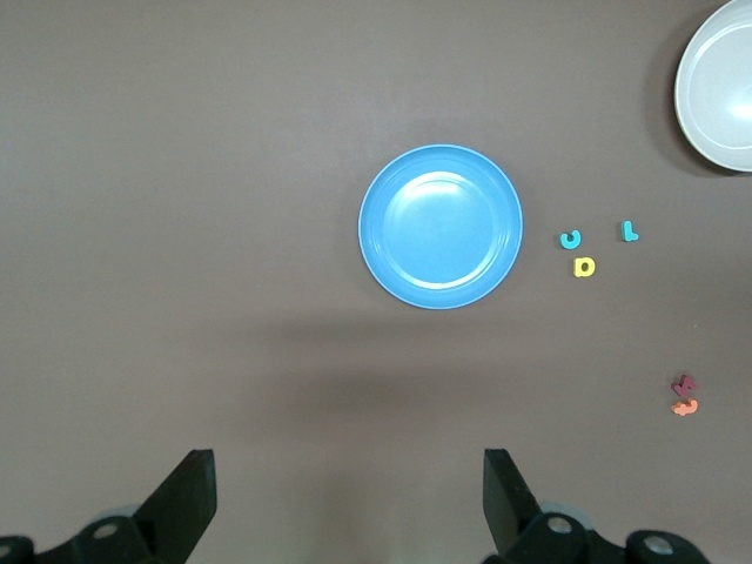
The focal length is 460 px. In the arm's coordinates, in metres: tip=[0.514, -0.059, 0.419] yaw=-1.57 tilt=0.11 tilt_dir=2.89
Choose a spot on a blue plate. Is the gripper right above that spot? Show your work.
Blue plate: pixel (440, 226)
Spot straight below the gripper: (380, 274)
Gap right in the picture ≈ 0.075 m
Gap up in the picture ≈ 0.056 m
Picture right, in the arm's axes = (cos(yaw), sin(yaw)) = (cos(-1.57), sin(-1.57)) = (0.001, -1.000)
Picture up, in the arm's axes = (-sin(yaw), cos(yaw)) = (1.000, 0.001)
Move = gap right * picture right + gap up * picture up = 0.075 * (0.001, -1.000) + 0.056 * (1.000, 0.001) = (0.056, -0.075) m
Goal = tip + move = (0.514, -0.059) + (0.056, -0.075) = (0.570, -0.134) m
Length of the move = sqrt(0.056^2 + (-0.075)^2) = 0.094 m
Lined up (within 0.02 m)? 0.094 >= 0.02, so no
